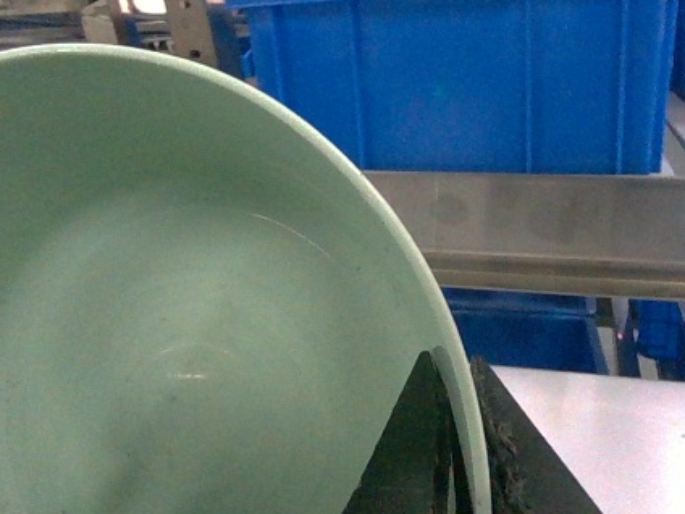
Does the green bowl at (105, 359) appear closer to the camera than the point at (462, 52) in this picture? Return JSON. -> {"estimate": true}
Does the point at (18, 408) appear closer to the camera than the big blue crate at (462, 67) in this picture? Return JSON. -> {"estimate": true}
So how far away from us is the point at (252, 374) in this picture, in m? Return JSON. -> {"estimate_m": 0.126}
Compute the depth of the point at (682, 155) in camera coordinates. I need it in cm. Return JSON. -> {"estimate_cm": 55.0}
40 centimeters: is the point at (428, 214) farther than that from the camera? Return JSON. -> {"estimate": true}
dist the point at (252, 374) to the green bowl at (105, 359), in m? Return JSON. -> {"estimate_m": 0.030}
